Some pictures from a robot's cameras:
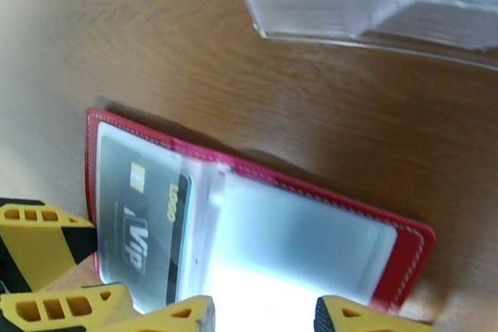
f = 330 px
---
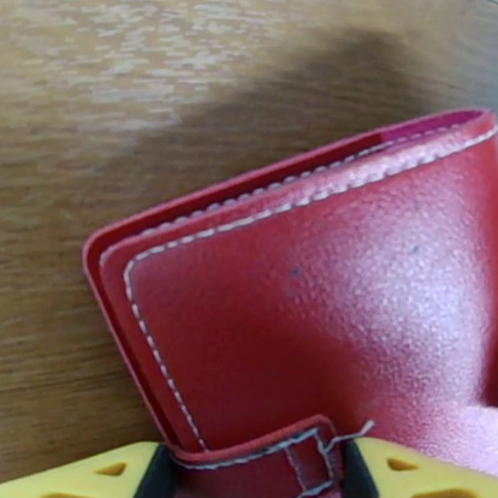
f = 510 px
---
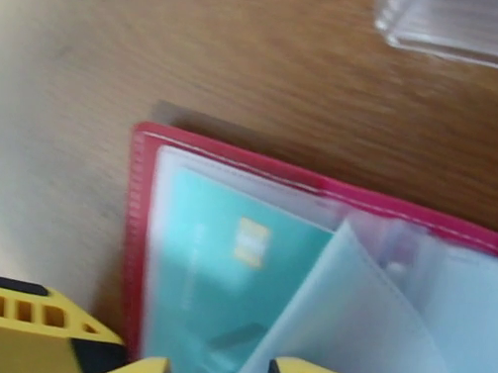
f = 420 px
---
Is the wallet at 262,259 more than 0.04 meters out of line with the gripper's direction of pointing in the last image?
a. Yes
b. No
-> b
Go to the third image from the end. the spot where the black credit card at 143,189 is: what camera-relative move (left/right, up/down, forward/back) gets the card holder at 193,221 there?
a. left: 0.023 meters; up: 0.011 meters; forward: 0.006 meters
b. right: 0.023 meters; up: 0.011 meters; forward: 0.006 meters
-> a
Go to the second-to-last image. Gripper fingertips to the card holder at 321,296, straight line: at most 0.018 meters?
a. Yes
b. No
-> b
